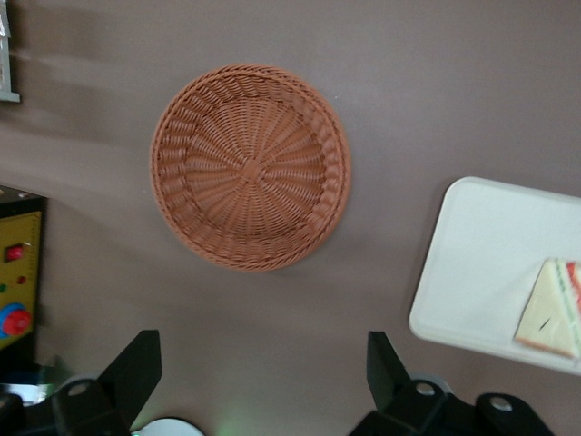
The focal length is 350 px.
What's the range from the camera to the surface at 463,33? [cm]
roughly 49 centimetres
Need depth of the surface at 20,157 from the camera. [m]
roughly 0.59 metres
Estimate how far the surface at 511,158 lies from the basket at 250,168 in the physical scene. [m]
roughly 0.39 metres
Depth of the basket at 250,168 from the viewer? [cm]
roughly 54 centimetres
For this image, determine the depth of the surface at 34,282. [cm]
roughly 61 centimetres
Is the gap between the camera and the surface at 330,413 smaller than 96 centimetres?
yes
